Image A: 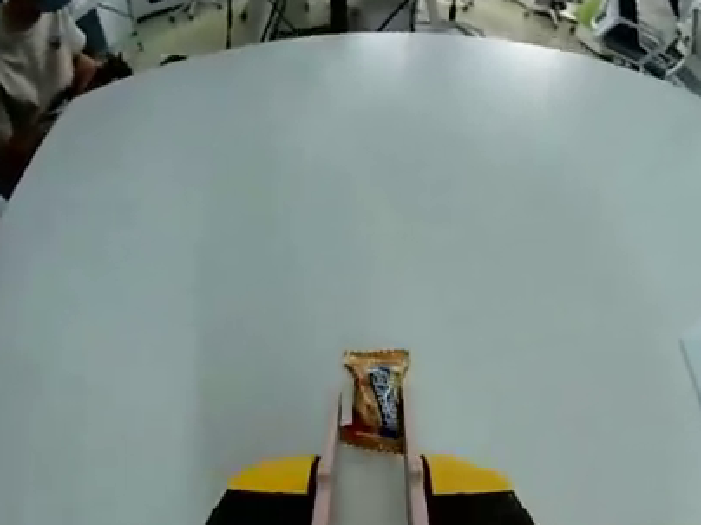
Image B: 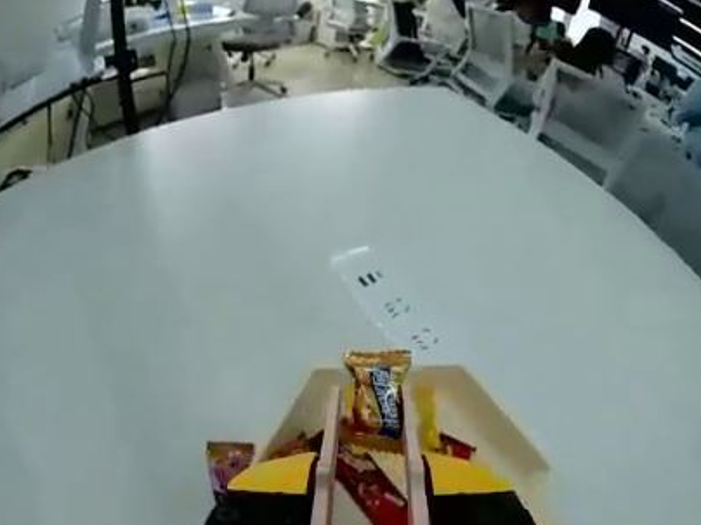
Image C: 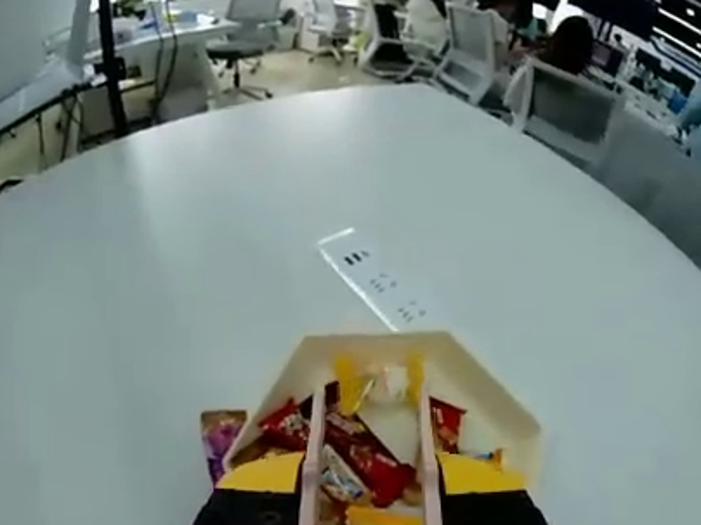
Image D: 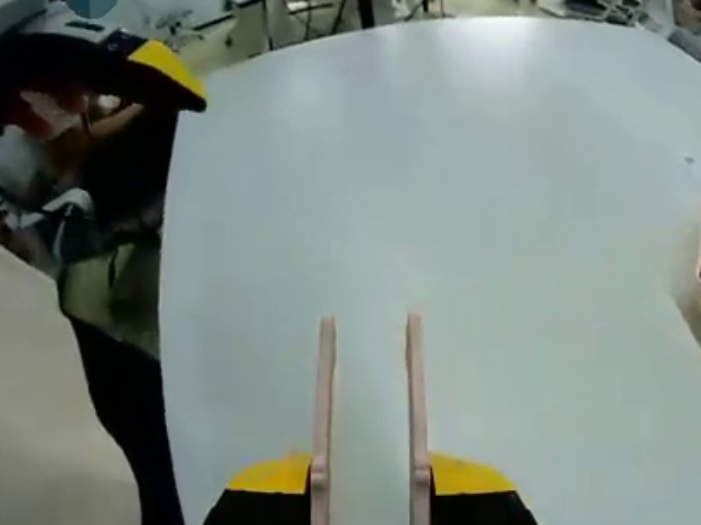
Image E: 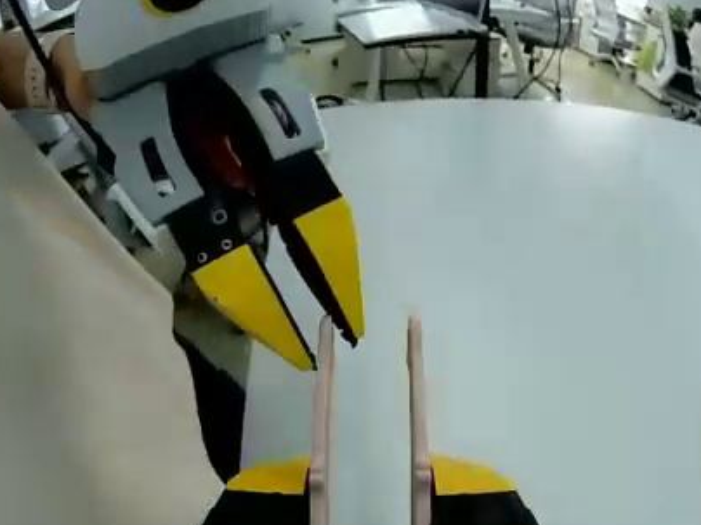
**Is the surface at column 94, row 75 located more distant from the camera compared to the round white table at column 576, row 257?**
Nope.

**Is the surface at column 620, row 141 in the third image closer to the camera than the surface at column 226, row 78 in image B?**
Yep.

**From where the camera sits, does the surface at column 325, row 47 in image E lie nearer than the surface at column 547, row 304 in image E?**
Nope.

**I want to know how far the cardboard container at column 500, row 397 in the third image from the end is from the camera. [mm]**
247

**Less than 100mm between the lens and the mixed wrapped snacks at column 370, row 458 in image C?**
Nope.

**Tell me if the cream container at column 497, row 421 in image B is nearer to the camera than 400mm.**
Yep.

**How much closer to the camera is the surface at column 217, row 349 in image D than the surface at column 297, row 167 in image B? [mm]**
261

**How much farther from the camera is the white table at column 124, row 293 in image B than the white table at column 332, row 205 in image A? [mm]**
83

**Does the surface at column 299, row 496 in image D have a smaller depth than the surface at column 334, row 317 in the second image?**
Yep.

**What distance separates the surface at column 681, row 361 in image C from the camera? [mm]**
313

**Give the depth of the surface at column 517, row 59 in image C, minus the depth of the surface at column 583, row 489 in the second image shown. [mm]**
1470

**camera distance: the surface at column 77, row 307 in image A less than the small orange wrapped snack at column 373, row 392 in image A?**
Nope.

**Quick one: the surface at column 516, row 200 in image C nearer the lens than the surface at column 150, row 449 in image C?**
Nope.

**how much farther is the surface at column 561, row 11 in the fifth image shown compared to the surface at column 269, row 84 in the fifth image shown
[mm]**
1709

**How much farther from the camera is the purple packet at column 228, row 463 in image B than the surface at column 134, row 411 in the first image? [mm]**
53

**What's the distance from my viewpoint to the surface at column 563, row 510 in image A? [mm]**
125

